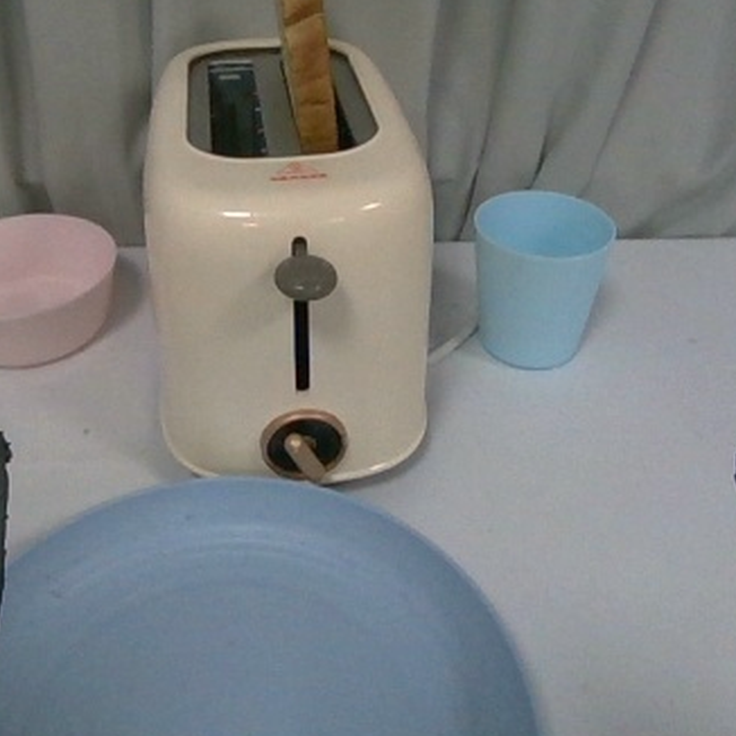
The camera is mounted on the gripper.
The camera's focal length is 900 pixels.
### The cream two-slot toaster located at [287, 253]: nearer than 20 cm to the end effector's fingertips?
no

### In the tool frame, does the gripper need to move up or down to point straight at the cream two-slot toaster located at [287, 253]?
down

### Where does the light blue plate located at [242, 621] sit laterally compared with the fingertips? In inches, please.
0.7 to the left

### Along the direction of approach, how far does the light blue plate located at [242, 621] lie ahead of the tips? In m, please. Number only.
0.169

